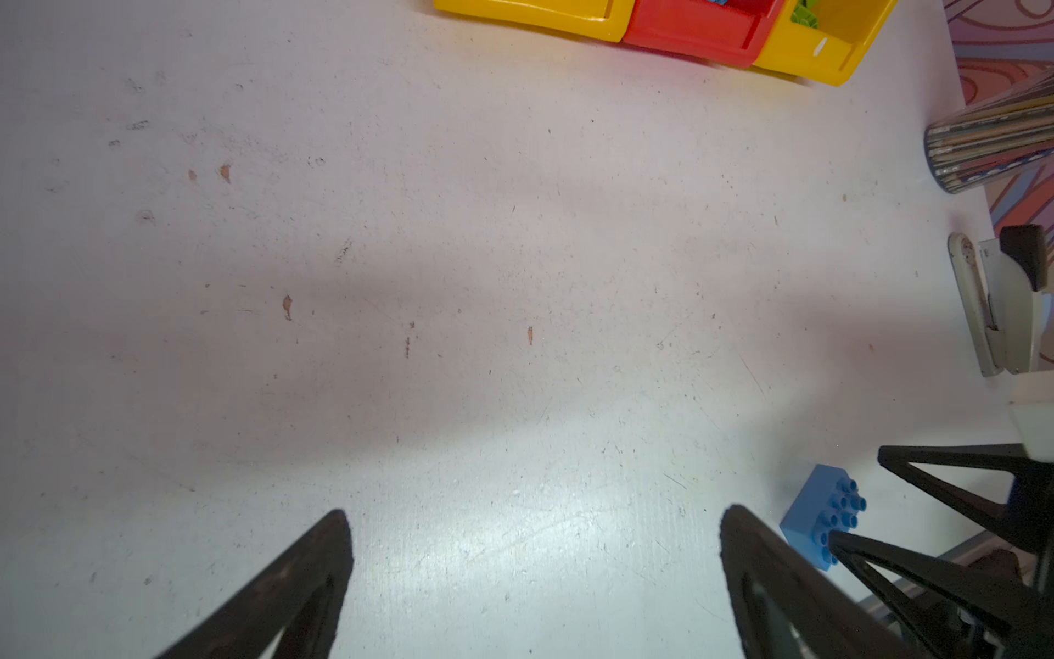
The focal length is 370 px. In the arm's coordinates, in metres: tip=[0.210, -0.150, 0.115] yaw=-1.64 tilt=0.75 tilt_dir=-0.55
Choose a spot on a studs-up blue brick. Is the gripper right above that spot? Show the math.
Studs-up blue brick: at (829, 502)
Where the gripper would land: (448, 464)
Offset right in the image ≈ 0.271 m
Offset up in the image ≈ -0.039 m
Image right, in the arm's axes = (cos(yaw), sin(yaw)) = (cos(-1.64), sin(-1.64)) = (-0.069, -0.998)
Image up, in the arm's axes = (-sin(yaw), cos(yaw)) = (0.998, -0.069)
Move = offset right × image right + offset up × image up = 0.271 × (-0.069, -0.998) + (-0.039) × (0.998, -0.069) = (-0.058, -0.268) m
Goal = tip + move = (0.210, -0.150) + (-0.058, -0.268) = (0.152, -0.418) m
Distance to move = √((-0.058)² + (-0.268)²) = 0.274 m
Lined up (within 0.02 m)? 0.274 ≥ 0.02, so no
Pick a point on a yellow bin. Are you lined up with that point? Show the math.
Yellow bin: at (821, 56)
Where the gripper would land: (448, 464)
Offset right in the image ≈ 0.280 m
Offset up in the image ≈ 0.286 m
Image right, in the arm's axes = (cos(yaw), sin(yaw)) = (cos(-1.64), sin(-1.64)) = (-0.069, -0.998)
Image up, in the arm's axes = (-sin(yaw), cos(yaw)) = (0.998, -0.069)
Move = offset right × image right + offset up × image up = 0.280 × (-0.069, -0.998) + 0.286 × (0.998, -0.069) = (0.266, -0.299) m
Goal = tip + move = (0.210, -0.150) + (0.266, -0.299) = (0.476, -0.449) m
Distance to move = √(0.266² + (-0.299)²) = 0.400 m
Lined up (within 0.02 m)? 0.400 ≥ 0.02, so no
